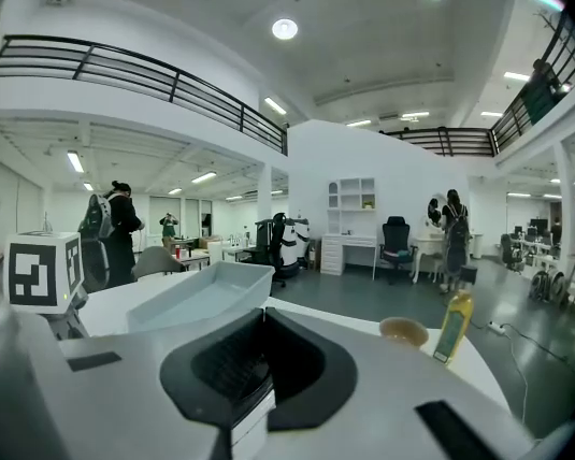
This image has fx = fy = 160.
**Find the depth of pixel (267, 145). (Unit: metres)**
3.45 m

**Find the depth of pixel (191, 173). (Unit: metres)**
4.03 m

**Find the depth of pixel (243, 82). (Unit: metres)**
3.22 m

**Find the depth of pixel (402, 152). (Unit: metres)**
2.76 m

**Find the depth of pixel (383, 193). (Unit: metres)**
3.00 m

